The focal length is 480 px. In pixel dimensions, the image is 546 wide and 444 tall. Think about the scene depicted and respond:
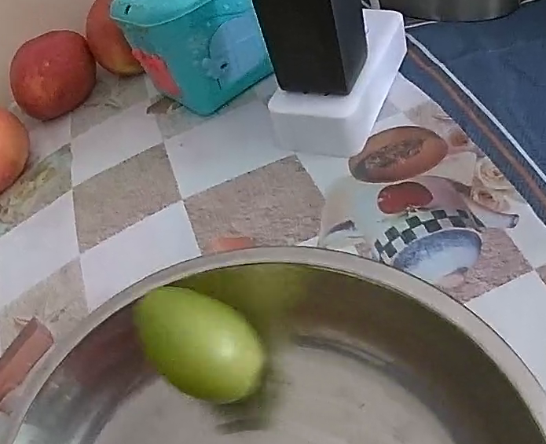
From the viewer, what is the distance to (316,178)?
9.80 inches

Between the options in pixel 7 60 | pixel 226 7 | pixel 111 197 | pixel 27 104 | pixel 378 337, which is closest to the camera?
pixel 378 337

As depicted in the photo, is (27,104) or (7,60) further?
(7,60)

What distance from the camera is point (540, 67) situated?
272 mm

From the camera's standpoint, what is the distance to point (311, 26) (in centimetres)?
20.7

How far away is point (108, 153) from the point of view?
1.019ft

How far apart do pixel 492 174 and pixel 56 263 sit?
0.240 m

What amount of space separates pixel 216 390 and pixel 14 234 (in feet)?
0.665

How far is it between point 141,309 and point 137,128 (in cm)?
16.8

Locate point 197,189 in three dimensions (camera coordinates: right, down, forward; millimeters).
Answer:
(-41, -19, 264)

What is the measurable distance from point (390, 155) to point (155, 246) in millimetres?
130

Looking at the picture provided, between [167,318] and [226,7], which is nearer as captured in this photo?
[167,318]

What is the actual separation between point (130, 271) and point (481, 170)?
0.184 metres

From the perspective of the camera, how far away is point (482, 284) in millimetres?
189

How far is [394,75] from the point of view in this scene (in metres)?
0.283

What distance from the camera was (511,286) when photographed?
0.186m

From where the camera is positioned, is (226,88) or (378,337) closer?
(378,337)

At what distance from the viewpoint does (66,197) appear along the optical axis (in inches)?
11.65

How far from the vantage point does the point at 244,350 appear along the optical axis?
0.578ft

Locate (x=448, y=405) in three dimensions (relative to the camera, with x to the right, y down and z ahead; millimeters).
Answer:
(63, 64, 155)

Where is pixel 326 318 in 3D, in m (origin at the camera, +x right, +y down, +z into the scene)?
(0.021, 0.038, 0.185)

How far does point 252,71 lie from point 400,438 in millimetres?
235

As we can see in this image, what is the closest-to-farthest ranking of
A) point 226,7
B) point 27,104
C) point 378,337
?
1. point 378,337
2. point 226,7
3. point 27,104
